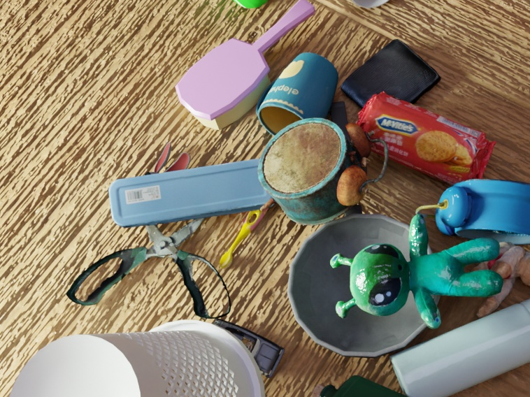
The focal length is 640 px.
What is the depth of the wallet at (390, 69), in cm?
87.4
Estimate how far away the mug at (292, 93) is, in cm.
85.3
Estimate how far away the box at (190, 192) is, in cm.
81.6
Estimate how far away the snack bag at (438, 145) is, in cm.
80.7
